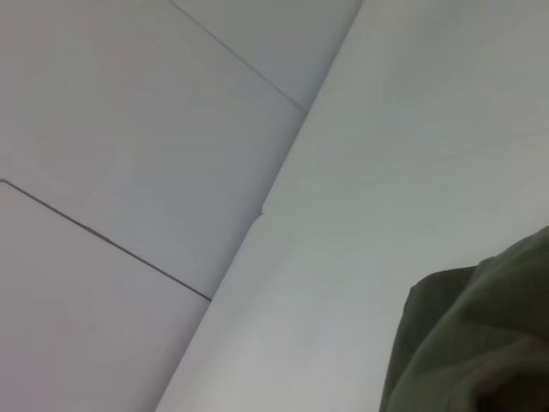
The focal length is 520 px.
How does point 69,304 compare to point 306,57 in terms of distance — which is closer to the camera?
point 69,304

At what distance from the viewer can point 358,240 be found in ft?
1.796

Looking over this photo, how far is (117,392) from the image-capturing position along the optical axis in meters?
0.750

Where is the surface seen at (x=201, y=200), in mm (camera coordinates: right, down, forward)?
(-128, -13, 852)

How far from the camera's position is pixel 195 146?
2.811 ft

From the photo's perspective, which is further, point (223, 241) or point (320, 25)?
point (320, 25)

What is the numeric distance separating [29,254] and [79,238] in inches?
2.65

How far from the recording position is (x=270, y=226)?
0.780 m

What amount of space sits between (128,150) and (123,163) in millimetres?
21

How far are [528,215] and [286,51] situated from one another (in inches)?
26.86

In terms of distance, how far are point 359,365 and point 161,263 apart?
1.486 feet

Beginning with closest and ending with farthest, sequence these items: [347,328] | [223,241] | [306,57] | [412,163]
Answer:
[347,328], [412,163], [223,241], [306,57]

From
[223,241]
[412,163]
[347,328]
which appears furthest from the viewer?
[223,241]

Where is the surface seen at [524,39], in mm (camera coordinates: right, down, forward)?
(238, -164, 508)

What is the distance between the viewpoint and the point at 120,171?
792 millimetres

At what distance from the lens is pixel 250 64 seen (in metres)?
0.927

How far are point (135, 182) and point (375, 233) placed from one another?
425 millimetres

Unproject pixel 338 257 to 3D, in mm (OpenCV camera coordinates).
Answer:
(64, 54, 563)

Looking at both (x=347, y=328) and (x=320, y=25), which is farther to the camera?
(x=320, y=25)

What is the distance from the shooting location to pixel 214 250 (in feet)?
2.797

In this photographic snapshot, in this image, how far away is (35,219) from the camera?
726 millimetres

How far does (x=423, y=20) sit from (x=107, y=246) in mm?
560

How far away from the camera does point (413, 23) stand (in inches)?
30.19
